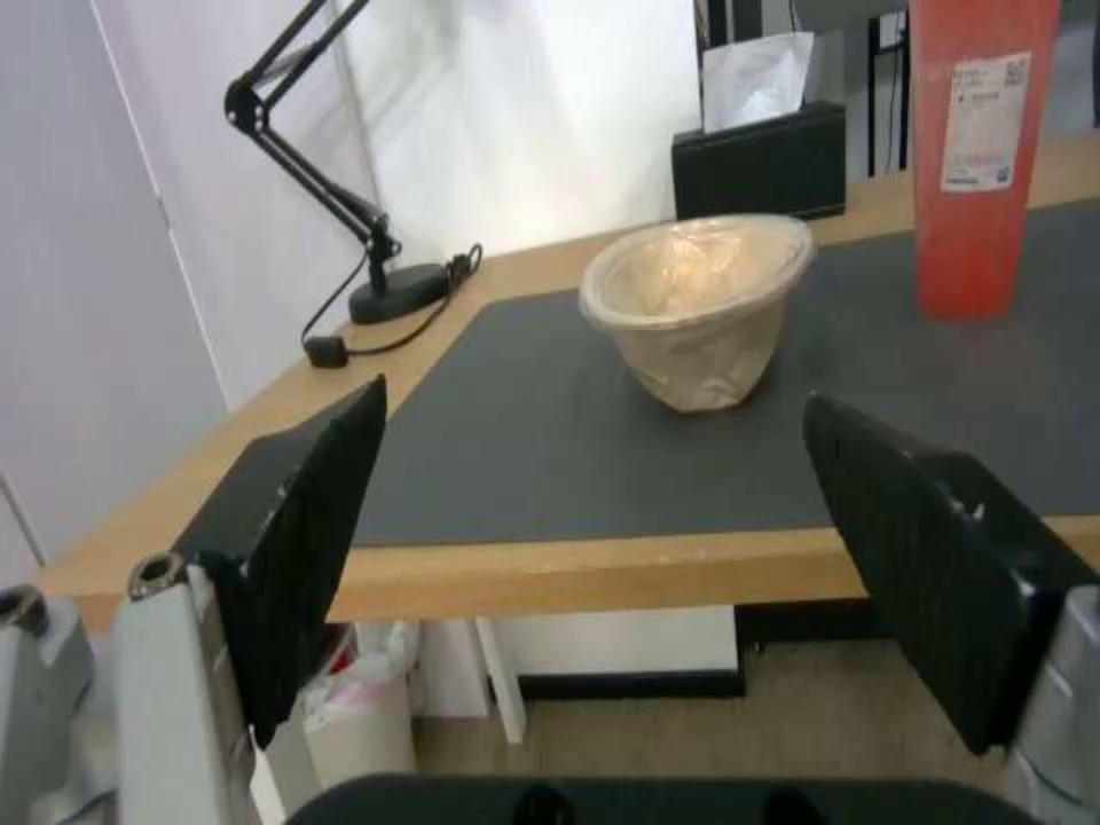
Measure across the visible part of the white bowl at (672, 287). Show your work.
True size ~ 14.0 cm
Edges: (597, 256), (779, 332)
Size in pixels = sqrt((779 - 597)**2 + (332 - 256)**2) = 197 px
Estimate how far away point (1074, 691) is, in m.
0.071
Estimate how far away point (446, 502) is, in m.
0.358
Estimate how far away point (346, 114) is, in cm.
87.4
